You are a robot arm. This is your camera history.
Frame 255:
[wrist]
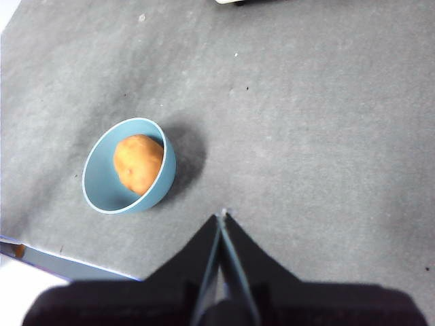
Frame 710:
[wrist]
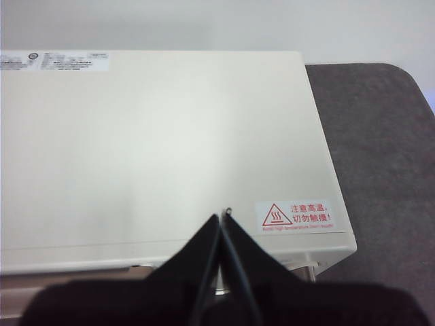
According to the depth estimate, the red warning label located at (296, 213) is 22.1 centimeters from the camera.
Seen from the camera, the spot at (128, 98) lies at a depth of 27.0 centimeters.
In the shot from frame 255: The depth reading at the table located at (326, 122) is 33.1 centimeters.
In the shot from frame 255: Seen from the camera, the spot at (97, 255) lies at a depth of 39.2 centimeters.
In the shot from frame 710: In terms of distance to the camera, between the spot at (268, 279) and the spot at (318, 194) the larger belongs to the spot at (318, 194).
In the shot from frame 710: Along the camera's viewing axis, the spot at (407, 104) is 57.5 centimeters out.
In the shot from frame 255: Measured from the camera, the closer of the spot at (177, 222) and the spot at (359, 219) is the spot at (359, 219).
